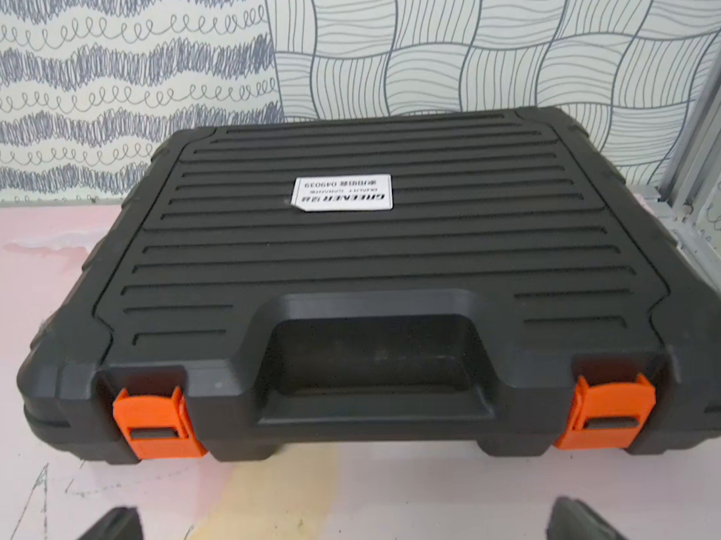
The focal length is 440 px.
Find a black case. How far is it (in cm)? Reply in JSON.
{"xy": [419, 321], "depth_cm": 23.8}
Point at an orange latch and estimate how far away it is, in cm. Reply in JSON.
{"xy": [612, 408], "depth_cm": 20.6}
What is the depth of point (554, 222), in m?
0.271
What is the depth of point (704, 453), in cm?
24.3
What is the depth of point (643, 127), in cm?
42.2
